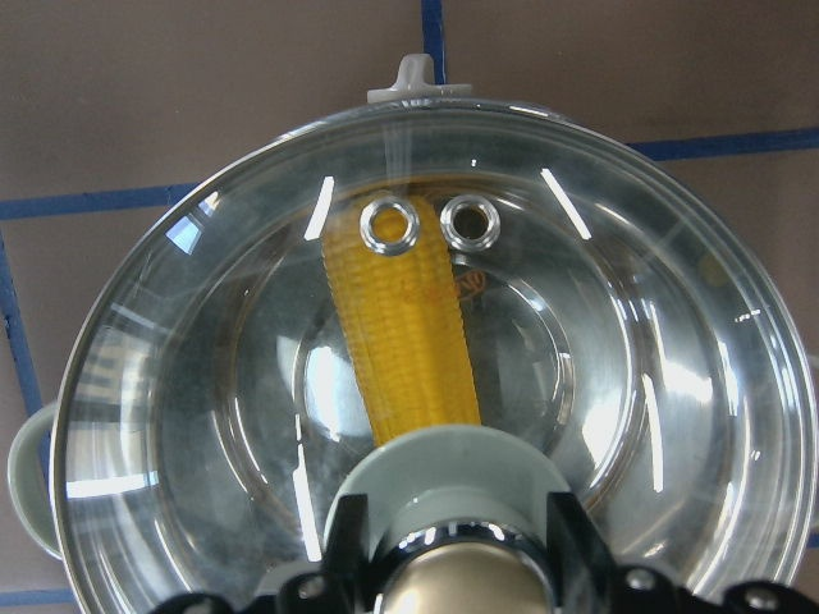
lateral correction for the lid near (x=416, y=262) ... Left
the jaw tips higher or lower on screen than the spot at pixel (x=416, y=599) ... Higher
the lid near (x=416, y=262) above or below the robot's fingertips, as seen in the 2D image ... Above
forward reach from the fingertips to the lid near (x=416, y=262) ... 6.6 centimetres
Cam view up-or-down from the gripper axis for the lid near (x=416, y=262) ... Up
